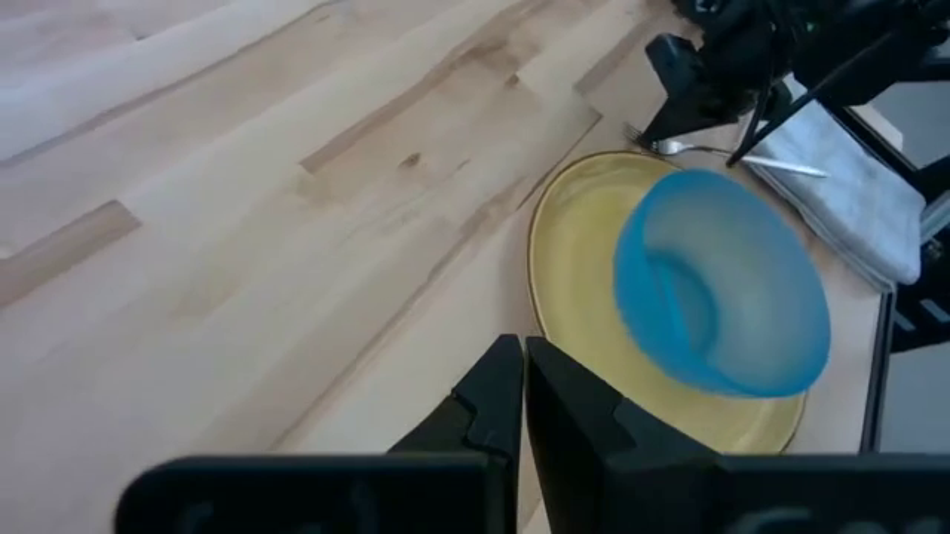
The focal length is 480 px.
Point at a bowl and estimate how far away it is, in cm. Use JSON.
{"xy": [717, 282], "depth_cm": 42.4}
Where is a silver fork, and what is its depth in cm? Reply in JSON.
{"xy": [668, 147], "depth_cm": 51.5}
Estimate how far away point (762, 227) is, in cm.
39.9
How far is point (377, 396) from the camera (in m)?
0.30
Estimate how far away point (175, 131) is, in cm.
32.3
